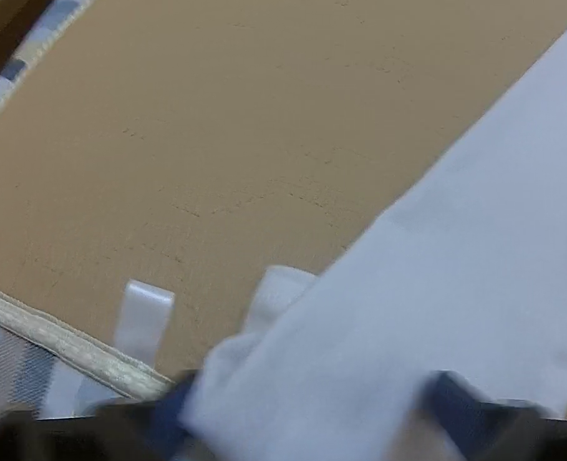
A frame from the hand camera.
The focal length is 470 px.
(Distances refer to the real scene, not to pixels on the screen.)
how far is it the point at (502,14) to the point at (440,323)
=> About 248 mm, straight-line.
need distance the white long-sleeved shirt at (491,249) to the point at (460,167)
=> Looks like 48 mm.
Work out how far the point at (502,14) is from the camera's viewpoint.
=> I'd estimate 294 mm.
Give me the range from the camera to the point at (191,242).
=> Somewhere near 210 mm.
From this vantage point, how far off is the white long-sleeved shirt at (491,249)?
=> 207 mm from the camera.
